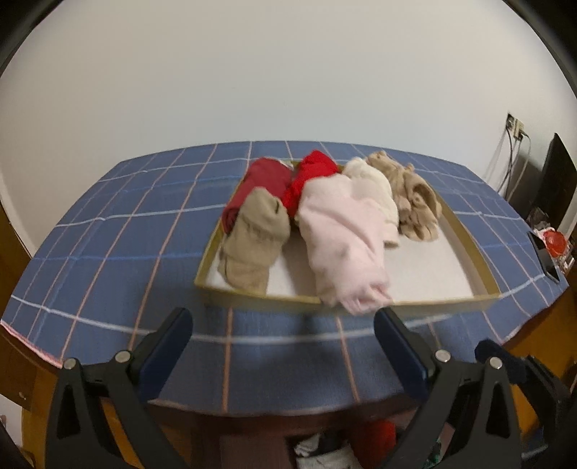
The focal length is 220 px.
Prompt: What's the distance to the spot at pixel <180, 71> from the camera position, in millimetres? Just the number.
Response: 379

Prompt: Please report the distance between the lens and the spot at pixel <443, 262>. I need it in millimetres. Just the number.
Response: 223

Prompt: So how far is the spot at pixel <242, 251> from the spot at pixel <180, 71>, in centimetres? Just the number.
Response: 53

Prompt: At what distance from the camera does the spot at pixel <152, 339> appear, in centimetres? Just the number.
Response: 7

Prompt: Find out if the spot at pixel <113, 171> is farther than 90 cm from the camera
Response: no

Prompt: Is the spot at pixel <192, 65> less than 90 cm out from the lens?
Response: yes

